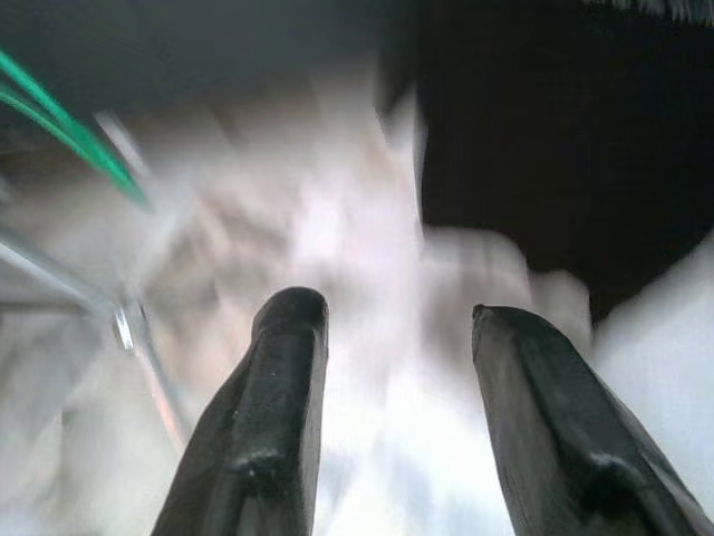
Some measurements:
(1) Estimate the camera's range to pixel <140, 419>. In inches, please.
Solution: 34.6 inches.
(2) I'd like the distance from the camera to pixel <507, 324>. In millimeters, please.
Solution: 83 millimeters.
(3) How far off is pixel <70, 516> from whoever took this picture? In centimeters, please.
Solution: 82.4 centimeters.
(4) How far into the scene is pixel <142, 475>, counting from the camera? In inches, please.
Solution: 32.7 inches.
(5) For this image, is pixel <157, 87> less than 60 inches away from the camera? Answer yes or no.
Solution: Yes.
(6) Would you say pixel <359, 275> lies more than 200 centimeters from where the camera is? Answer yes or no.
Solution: No.
